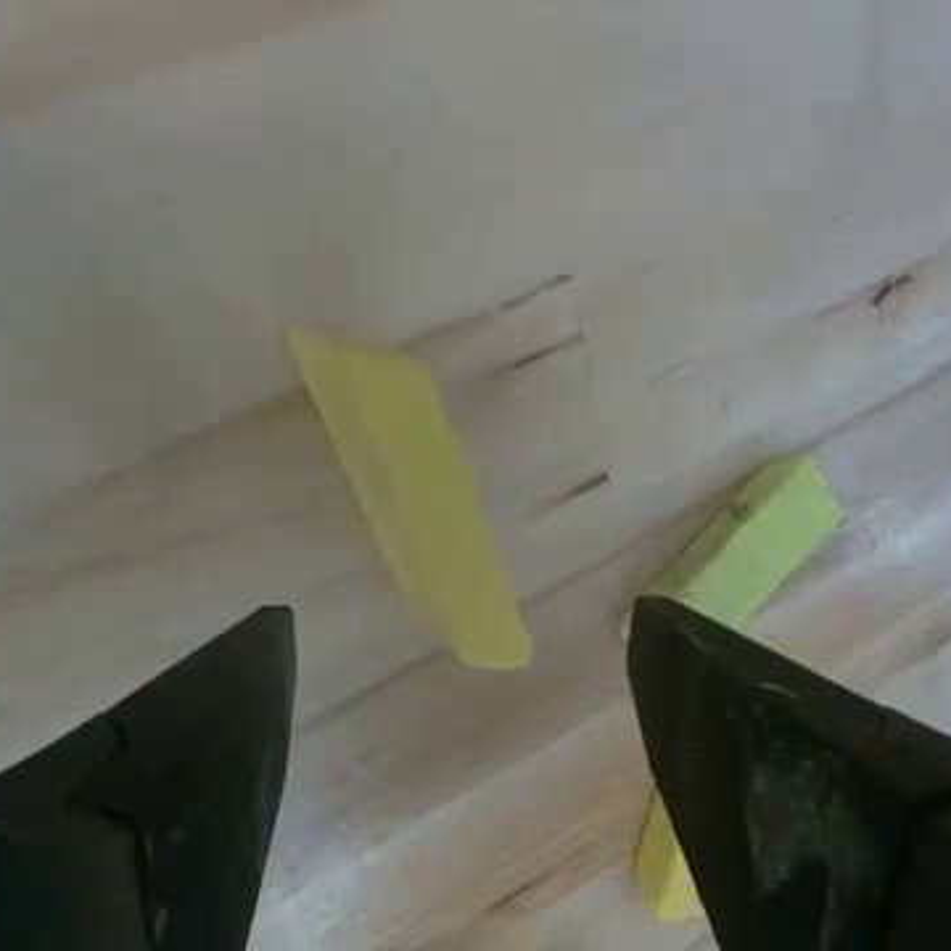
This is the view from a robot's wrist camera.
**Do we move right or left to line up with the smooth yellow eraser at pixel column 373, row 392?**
left

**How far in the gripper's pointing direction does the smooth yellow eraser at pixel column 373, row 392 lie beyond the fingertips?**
1.9 centimetres

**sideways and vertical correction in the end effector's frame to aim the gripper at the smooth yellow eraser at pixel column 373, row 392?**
left 1.3 centimetres; up 2.7 centimetres

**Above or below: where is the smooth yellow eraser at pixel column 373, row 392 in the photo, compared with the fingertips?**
above

